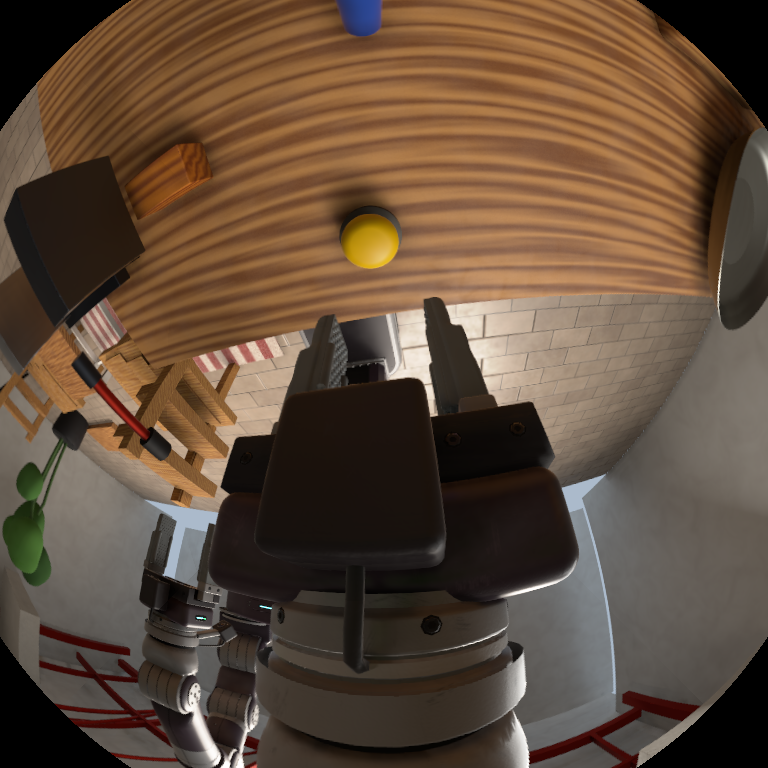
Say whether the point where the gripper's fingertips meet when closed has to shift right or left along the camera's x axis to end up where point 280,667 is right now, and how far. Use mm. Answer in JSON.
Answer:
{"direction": "left", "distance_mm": 21}

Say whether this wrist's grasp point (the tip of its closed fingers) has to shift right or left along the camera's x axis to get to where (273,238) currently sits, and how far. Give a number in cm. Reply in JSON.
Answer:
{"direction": "left", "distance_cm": 12.7}

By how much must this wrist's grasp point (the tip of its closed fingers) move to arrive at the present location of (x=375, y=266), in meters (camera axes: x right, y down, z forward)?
(-0.008, -0.086, 0.108)

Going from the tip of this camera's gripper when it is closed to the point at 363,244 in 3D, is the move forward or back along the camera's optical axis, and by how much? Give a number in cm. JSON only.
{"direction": "forward", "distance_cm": 8.7}

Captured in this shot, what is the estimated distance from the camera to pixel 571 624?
2.879 meters

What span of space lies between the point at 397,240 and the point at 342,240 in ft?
0.178

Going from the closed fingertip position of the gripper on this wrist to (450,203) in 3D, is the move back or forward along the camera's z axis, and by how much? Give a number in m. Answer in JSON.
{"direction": "forward", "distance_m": 0.095}

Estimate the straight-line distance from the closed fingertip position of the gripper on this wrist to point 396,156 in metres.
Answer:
0.205

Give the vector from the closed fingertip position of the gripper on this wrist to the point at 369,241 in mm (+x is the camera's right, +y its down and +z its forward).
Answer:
(-13, -103, 85)

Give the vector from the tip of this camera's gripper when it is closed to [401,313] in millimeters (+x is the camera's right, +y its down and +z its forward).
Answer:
(86, -312, 1168)

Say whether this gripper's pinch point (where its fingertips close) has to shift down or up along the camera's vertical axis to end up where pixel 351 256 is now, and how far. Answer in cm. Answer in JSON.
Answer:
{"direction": "up", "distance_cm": 9.3}

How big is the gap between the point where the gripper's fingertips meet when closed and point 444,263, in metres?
0.198

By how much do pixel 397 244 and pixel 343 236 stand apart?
2.13 inches

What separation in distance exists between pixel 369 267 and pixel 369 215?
0.054 metres

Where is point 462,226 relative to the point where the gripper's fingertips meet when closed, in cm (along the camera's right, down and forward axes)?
(8.9, -14.4, 11.3)

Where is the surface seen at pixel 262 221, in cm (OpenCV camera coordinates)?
(-13.8, -18.4, 25.6)

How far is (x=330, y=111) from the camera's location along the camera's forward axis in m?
0.174

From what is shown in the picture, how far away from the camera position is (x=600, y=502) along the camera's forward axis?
3.229 meters

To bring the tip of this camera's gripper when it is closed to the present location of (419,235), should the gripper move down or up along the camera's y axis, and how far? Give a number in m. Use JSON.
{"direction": "up", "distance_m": 0.133}

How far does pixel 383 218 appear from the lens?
0.768 feet
